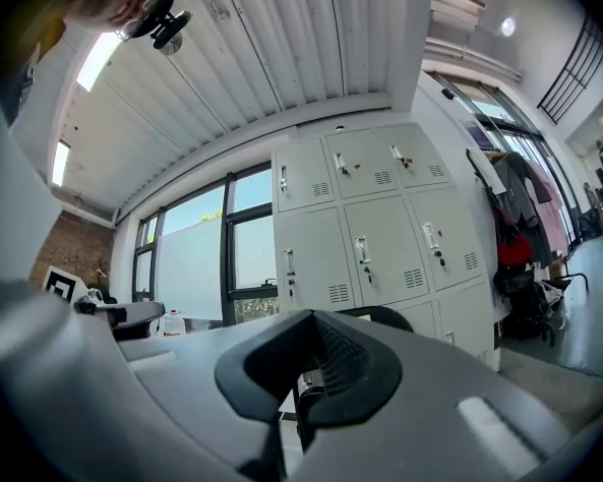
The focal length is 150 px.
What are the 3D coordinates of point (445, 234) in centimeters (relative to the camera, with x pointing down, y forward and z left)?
(-2.2, 46.5, -57.8)

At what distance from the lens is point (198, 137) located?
1540 mm

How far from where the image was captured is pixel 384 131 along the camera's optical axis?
64.4 cm

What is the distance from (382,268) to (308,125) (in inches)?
65.30

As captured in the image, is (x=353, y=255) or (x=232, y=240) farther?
(x=232, y=240)

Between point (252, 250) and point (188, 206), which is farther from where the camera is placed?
point (188, 206)

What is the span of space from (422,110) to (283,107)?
161.1 centimetres

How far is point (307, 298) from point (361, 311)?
200mm

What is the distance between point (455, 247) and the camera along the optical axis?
17.45 inches

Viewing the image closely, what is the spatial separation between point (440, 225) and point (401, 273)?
272 millimetres

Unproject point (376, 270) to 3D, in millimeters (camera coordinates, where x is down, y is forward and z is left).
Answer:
(112, 515, -273)

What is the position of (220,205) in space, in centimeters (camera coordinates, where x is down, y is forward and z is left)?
(-44.8, 186.1, 106.3)

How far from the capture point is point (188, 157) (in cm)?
172.2

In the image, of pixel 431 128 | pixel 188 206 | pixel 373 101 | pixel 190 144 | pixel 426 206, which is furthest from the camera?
pixel 188 206

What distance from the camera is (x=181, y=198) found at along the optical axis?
214.5cm

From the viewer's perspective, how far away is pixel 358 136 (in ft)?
2.212

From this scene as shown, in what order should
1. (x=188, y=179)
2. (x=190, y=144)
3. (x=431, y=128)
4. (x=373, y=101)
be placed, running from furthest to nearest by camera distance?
(x=188, y=179) > (x=190, y=144) > (x=373, y=101) > (x=431, y=128)

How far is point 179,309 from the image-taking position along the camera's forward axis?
5.418ft

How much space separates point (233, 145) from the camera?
1.584m

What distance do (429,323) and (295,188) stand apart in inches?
30.99

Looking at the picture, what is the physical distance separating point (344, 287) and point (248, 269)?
1.203 m

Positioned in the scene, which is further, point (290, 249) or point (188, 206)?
point (188, 206)

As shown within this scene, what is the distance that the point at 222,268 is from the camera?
151.0 centimetres
